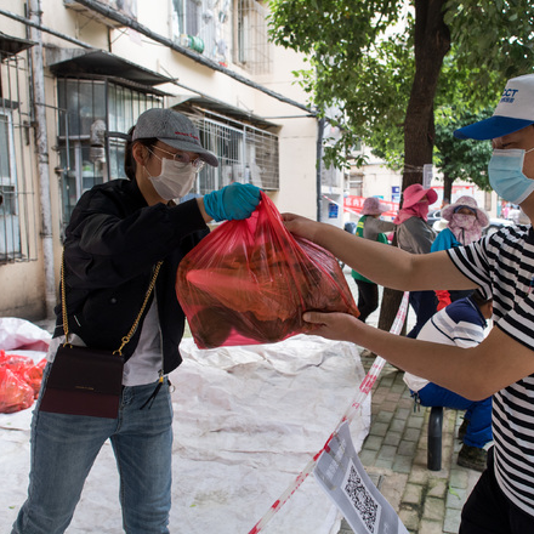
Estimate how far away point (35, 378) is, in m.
3.914
